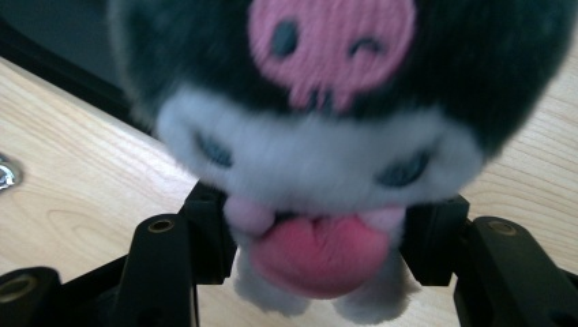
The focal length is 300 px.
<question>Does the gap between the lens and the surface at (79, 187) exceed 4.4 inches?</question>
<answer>Yep.</answer>
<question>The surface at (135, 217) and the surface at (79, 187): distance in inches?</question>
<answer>1.7 inches.</answer>
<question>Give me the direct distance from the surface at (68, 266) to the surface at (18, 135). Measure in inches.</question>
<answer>3.8 inches.</answer>
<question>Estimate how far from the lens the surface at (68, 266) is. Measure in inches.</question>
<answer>8.1 inches.</answer>
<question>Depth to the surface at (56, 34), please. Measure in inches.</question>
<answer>7.4 inches.</answer>
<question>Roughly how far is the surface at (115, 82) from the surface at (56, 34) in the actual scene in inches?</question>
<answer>1.9 inches.</answer>
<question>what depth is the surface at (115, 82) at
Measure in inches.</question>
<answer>7.4 inches.</answer>
